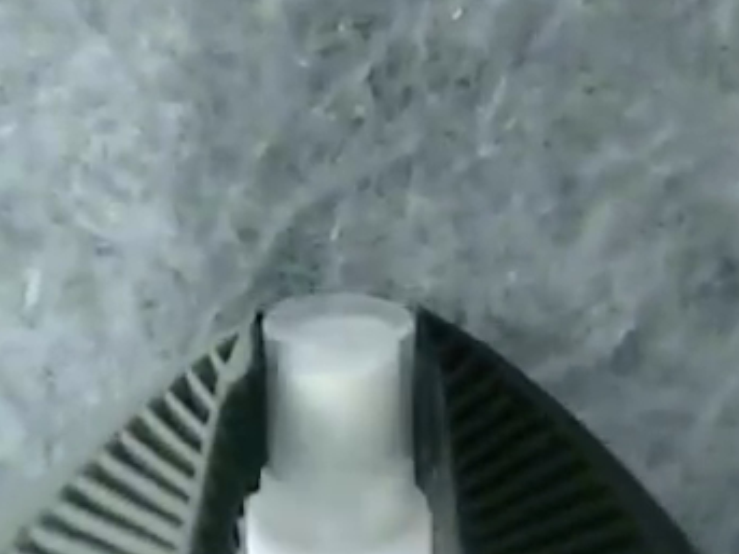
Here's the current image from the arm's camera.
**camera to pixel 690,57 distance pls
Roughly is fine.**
121 millimeters

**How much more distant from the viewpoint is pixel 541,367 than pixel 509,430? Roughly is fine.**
21 millimeters

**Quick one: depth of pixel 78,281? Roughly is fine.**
128 millimeters

